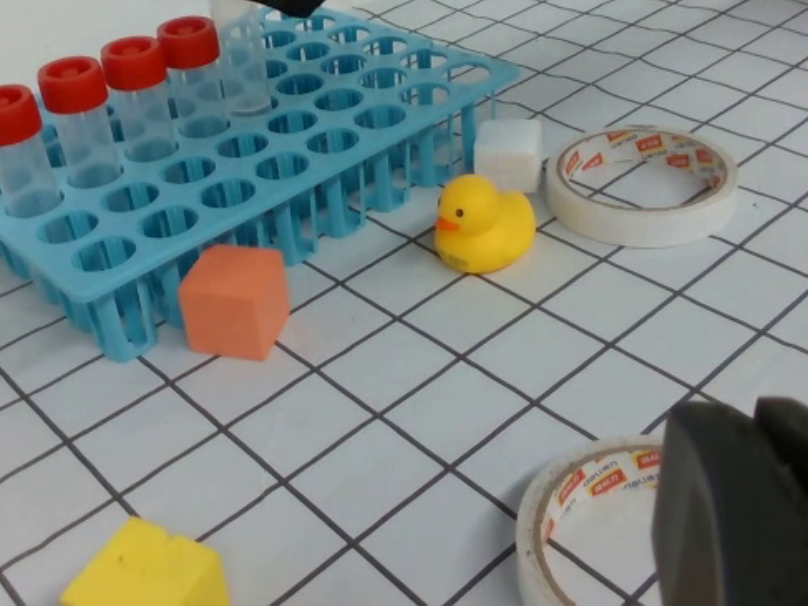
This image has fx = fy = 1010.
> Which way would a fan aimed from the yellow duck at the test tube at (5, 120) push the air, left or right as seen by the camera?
left
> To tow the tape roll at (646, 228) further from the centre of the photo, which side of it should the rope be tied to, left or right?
right
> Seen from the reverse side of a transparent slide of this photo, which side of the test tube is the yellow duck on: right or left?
left
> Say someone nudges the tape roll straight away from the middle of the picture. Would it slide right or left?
right
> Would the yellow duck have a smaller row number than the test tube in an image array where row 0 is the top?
no
